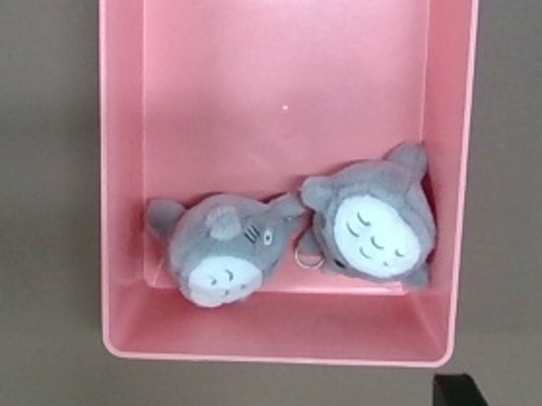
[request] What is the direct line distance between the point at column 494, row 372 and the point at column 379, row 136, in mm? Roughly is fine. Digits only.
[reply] 222
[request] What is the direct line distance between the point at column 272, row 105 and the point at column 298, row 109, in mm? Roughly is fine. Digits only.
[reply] 20
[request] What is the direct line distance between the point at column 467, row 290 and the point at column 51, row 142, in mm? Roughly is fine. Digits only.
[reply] 355
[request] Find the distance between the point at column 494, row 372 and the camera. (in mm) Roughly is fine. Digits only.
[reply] 644
